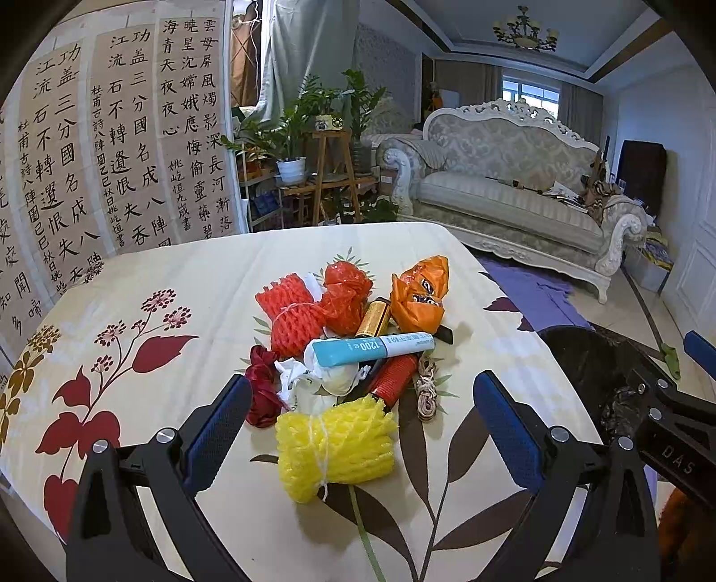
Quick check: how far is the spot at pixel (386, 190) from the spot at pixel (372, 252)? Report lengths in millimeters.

1547 mm

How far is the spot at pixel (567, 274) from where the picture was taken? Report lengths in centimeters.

138.4 cm

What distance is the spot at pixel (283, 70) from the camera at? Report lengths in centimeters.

112.0 cm

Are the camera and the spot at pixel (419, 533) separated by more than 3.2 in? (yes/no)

Yes

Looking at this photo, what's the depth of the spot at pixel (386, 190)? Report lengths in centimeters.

177.1 cm

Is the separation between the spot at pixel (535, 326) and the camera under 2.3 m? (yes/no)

Yes

